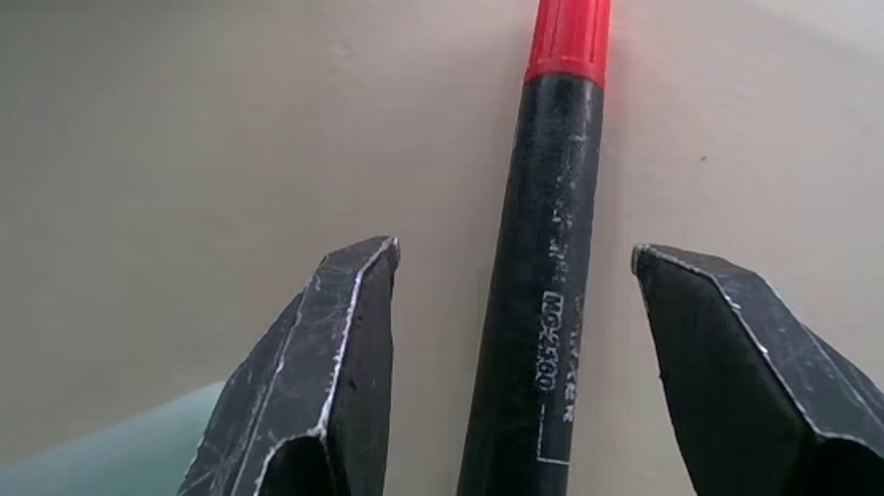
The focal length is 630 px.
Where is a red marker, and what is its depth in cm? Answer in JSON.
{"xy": [514, 474], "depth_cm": 10.1}
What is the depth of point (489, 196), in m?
0.14
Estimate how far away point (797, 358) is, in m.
0.07
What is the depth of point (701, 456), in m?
0.08
